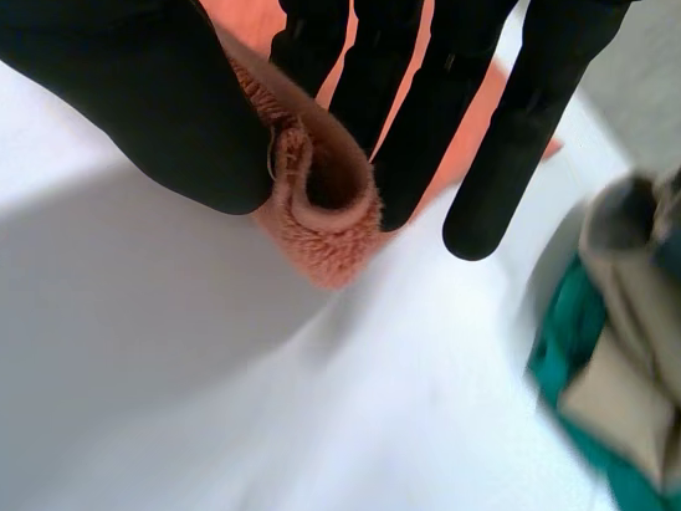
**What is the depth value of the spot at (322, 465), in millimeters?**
168mm

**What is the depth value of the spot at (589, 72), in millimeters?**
569mm

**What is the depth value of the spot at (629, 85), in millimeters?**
555mm

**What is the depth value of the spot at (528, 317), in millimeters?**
286mm

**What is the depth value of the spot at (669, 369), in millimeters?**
228mm

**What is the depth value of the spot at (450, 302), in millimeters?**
249mm

